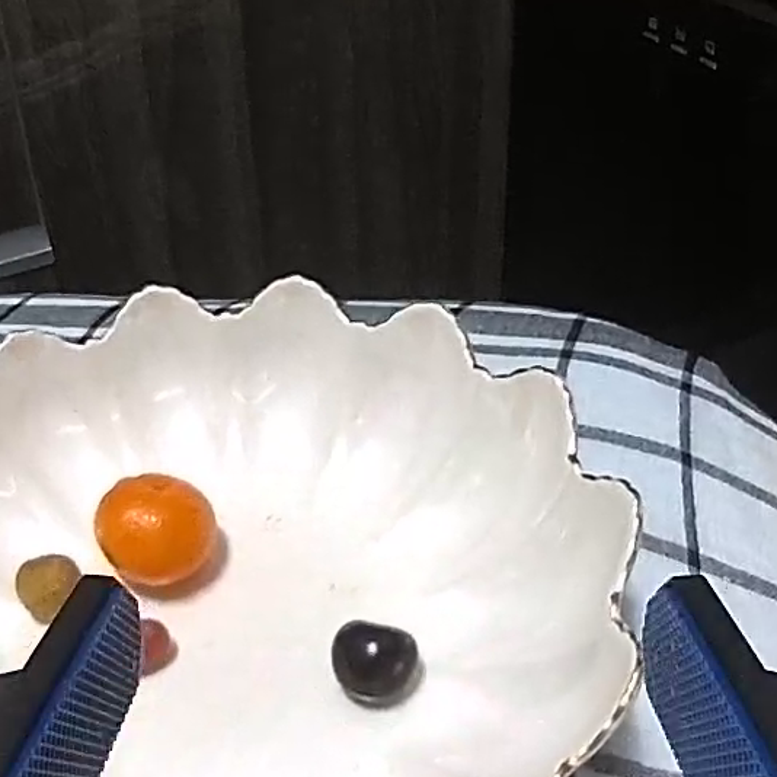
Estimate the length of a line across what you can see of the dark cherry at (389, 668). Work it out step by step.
Real span ≈ 3.0 cm
Edges: (331, 657), (421, 675)
Apparent span = √((421 - 331)² + (675 - 657)²) = 92 px
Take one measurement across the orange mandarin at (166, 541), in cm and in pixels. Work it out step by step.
Real span ≈ 4.8 cm
Edges: (112, 487), (202, 577)
Apparent span = √((202 - 112)² + (577 - 487)²) = 127 px
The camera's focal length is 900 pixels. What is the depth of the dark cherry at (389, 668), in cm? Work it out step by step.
Depth = focal length · real span / apparent span = 900 · 3.0 / 92 = 29.3 cm
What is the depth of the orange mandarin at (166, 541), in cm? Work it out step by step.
Depth = focal length · real span / apparent span = 900 · 4.8 / 127 = 34.0 cm
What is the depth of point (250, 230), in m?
0.770
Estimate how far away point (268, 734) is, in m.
0.281
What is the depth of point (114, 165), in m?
0.679
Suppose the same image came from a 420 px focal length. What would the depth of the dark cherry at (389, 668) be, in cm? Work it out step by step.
Depth = focal length · real span / apparent span = 420 · 3.0 / 92 = 13.7 cm
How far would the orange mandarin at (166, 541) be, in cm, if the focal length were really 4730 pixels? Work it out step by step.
Depth = focal length · real span / apparent span = 4730 · 4.8 / 127 = 178.8 cm
